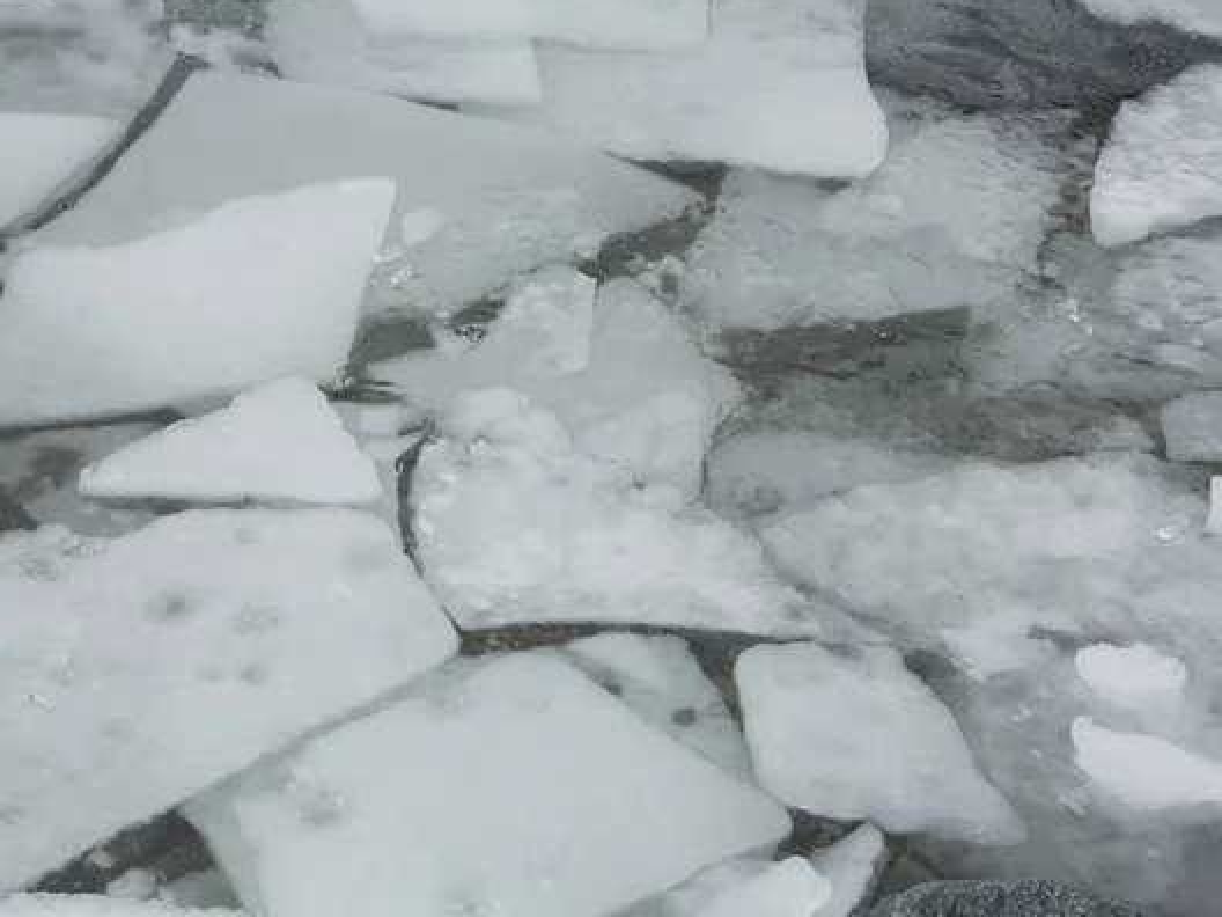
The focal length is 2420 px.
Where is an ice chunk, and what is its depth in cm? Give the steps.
Position in the image: (394, 142)
Edge pixels: (126, 156), (695, 202)
Apparent size = sqrt((695 - 126)^2 + (202 - 156)^2) = 571 px
Real size ≈ 105.4 cm
Depth = focal length * real size / apparent size = 2420 * 105.4 / 571 = 446.7 cm
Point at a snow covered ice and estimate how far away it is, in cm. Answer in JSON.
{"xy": [179, 311], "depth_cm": 416.7}
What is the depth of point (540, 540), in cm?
380.1
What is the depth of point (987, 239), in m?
4.355
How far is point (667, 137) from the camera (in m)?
4.538
